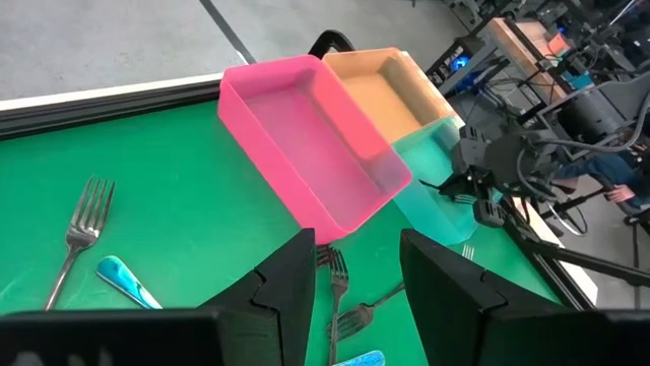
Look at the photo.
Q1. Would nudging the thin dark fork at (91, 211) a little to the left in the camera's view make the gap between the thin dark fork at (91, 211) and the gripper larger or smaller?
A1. larger

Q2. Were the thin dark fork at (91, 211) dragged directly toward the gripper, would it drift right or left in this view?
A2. right

